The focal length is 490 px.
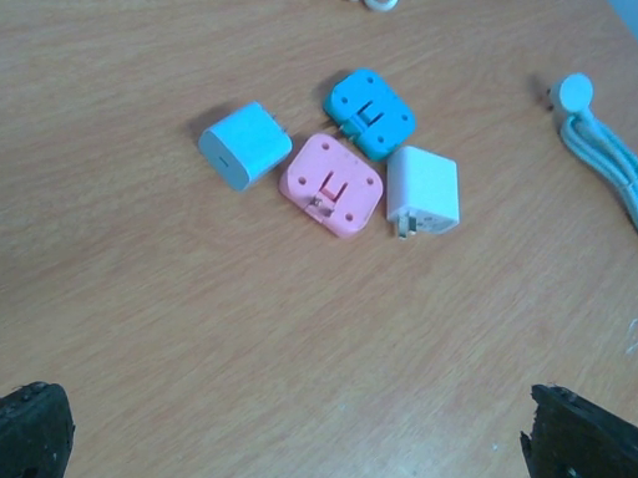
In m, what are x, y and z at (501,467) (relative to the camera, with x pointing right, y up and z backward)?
(0.123, -0.154, -0.333)

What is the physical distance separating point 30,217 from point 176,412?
13.1 cm

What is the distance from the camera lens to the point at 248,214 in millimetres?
313

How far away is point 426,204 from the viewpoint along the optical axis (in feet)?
1.137

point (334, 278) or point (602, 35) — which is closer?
point (334, 278)

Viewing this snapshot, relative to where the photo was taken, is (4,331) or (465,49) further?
(465,49)

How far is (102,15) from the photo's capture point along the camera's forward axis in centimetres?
31.7

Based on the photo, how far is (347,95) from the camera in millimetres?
368

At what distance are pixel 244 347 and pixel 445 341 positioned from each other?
14.8 centimetres

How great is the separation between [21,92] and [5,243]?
9.4 cm

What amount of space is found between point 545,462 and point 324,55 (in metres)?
0.360

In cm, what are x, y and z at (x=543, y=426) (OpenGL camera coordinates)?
(4.1, -3.4, -9.0)

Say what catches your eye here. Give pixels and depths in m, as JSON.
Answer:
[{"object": "light blue adapter", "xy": [242, 145], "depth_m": 0.297}]

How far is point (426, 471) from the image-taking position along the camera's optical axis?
30.7cm

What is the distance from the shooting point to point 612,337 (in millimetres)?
429

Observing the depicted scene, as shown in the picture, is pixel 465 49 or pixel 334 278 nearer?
pixel 334 278

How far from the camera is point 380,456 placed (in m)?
0.297

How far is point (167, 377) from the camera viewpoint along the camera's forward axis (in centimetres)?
25.7
